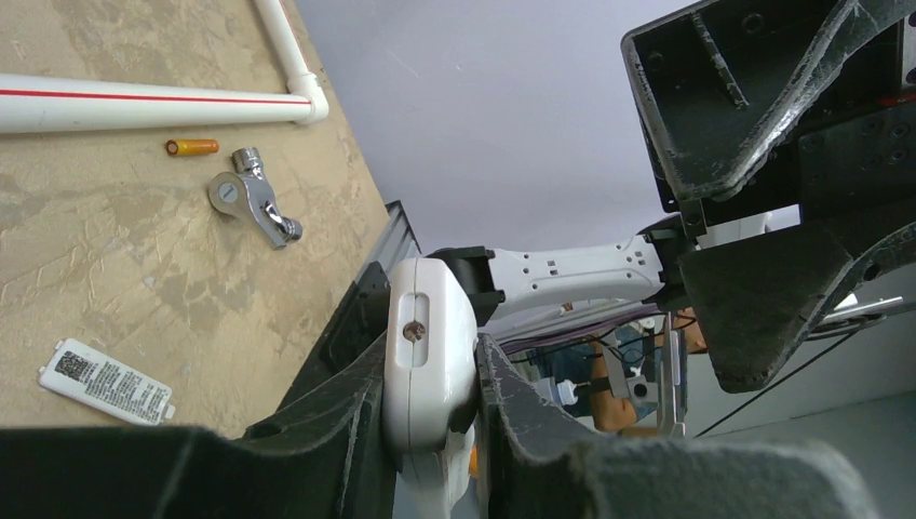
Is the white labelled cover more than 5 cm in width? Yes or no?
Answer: No.
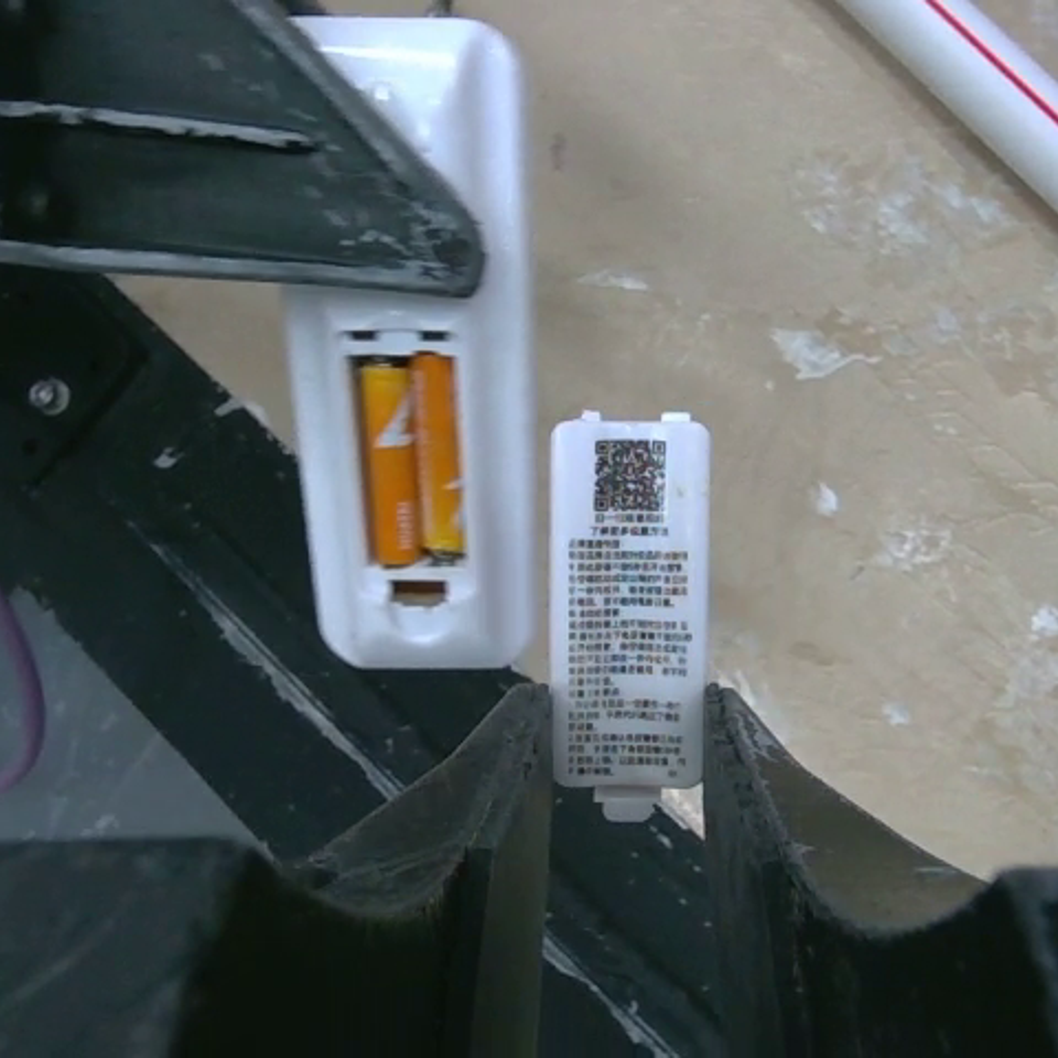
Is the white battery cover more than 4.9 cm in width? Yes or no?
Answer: No.
